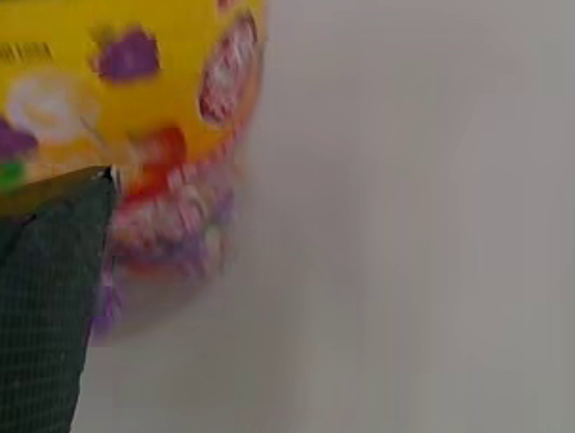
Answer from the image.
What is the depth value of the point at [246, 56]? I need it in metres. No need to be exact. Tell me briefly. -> The distance between the lens and the point at [246, 56] is 0.21 m.
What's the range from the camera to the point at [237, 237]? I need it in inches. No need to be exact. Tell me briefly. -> The point at [237, 237] appears at a camera distance of 13 in.
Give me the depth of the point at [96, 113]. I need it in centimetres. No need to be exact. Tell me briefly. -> The point at [96, 113] appears at a camera distance of 19 cm.
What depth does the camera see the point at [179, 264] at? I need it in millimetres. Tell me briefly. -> The distance between the lens and the point at [179, 264] is 271 mm.
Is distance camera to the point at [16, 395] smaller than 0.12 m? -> Yes
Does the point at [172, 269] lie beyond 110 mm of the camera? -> Yes
